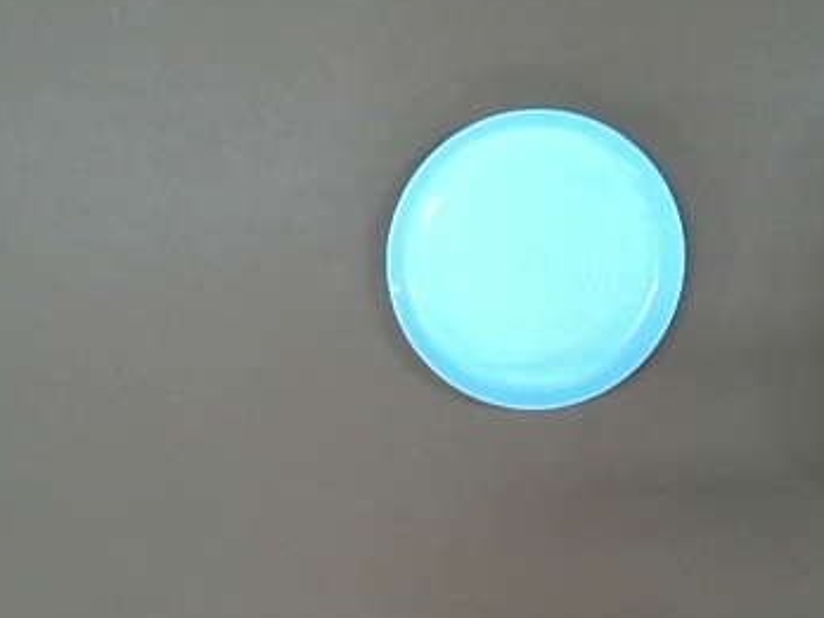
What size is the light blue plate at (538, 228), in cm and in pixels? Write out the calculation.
Real size: about 18.6 cm
Edges: (429, 365), (642, 153)
Apparent size = sqrt((642 - 429)^2 + (365 - 153)^2) = 301 px
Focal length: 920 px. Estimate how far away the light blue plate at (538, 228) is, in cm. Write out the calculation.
Depth = focal length * real size / apparent size = 920 * 18.6 / 301 = 56.9 cm
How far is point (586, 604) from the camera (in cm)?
63.2
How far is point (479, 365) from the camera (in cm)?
59.7
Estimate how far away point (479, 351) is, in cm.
59.6
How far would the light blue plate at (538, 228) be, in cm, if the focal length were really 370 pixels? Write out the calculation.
Depth = focal length * real size / apparent size = 370 * 18.6 / 301 = 22.9 cm
